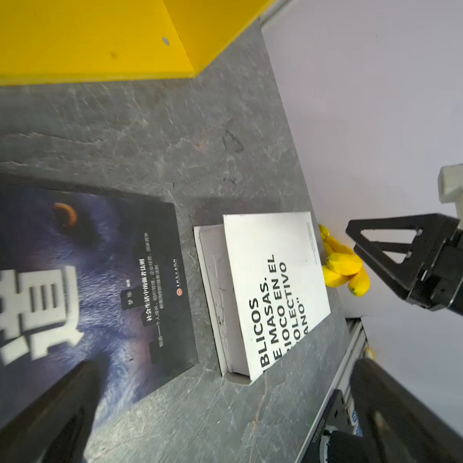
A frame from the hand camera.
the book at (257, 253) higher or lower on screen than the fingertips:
higher
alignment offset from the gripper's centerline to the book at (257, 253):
right: 0.05 meters, down: 0.07 meters
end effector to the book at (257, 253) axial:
0.20 meters
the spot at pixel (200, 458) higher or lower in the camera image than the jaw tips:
lower
